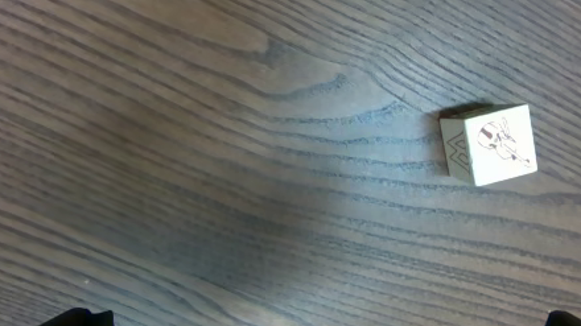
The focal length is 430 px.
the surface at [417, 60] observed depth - 8.3 inches
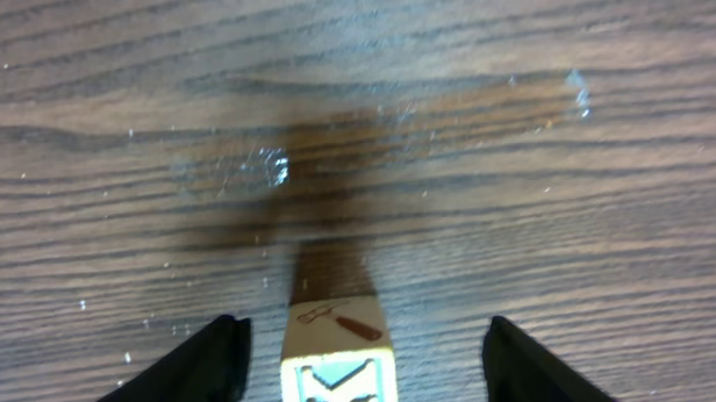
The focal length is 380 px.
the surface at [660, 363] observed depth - 5.6 inches
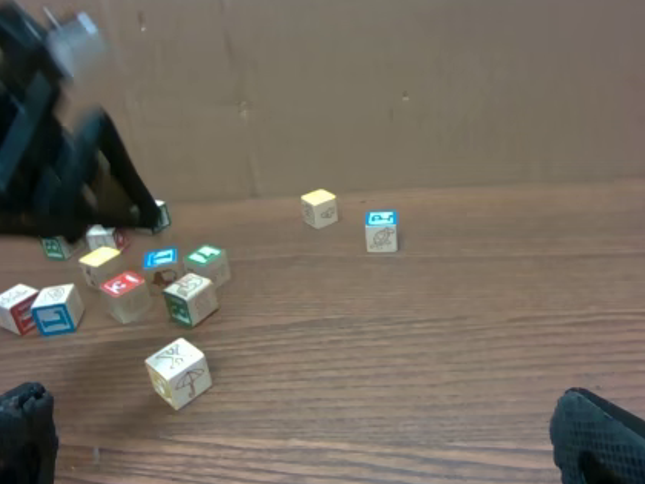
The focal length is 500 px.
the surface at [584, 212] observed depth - 20.4 inches
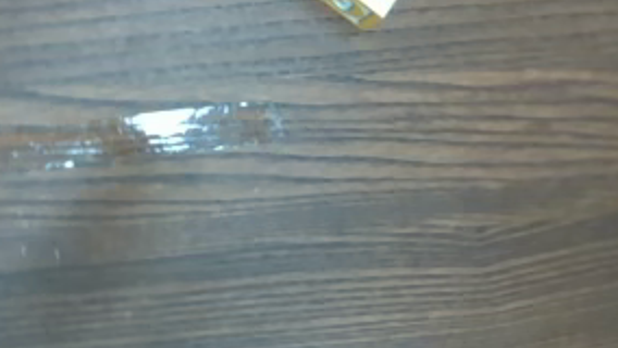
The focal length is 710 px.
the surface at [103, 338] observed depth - 11.6 inches
